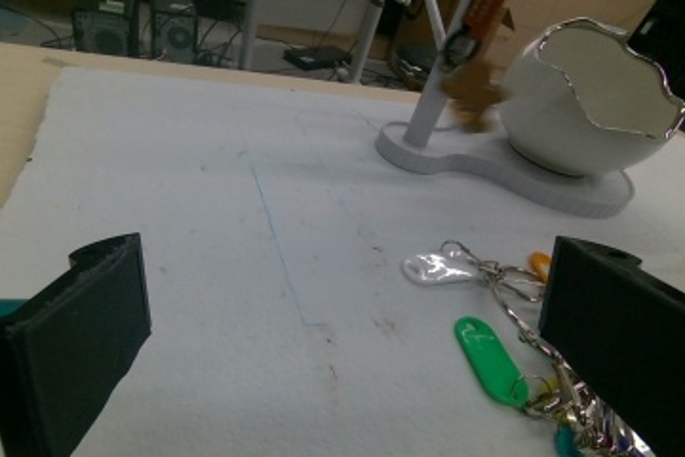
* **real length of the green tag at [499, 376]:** 4.7 centimeters
